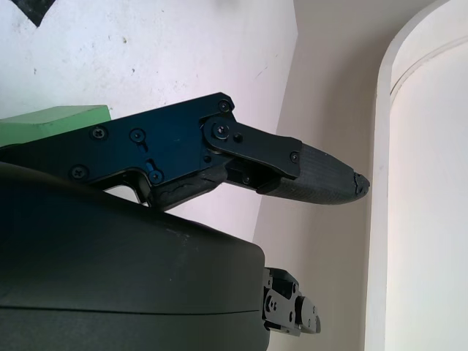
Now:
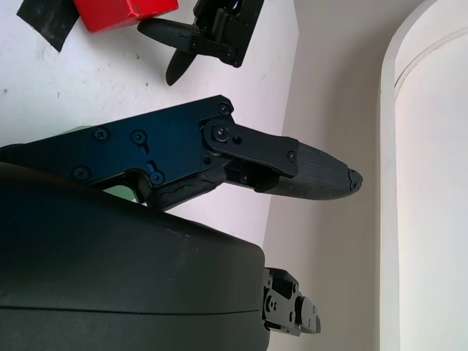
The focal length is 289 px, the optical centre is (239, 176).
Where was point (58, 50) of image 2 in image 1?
[37, 25]
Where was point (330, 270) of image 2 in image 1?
[319, 273]
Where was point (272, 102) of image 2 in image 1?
[267, 101]
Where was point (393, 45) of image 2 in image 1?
[390, 51]
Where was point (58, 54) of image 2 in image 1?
[36, 29]
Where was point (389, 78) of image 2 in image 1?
[385, 84]
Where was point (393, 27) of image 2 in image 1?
[392, 33]
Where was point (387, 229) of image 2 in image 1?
[377, 233]
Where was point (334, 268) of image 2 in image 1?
[323, 271]
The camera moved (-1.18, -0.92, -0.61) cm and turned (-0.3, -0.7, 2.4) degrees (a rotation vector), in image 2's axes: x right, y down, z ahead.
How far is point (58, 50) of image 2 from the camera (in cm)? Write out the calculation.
Match in image 1: (37, 25)
Lens distortion: small
Corrected for the turn = (37, 25) rotated by (0.3, 0.7, -2.4) degrees = (36, 33)
Shift in x = 36 − 58 = -22 px
Pixels from centre = 36 − 239 = -203 px
Depth = (focal length × move right − pixels from centre × move ahead) / shift = (289 × (-1.18) − (-203) × (-0.61)) / (-22) = (-341.02 − 123.83) / (-22) = -464.85 / (-22) = 21.1 cm
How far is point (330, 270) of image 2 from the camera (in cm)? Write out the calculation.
Match in image 1: (319, 273)
Lens distortion: small
Corrected for the turn = (319, 273) rotated by (0.3, 0.7, -2.4) degrees = (327, 268)
Shift in x = 327 − 330 = -3 px, too small to triangulate
Depth by eye ≈ 78.7 cm
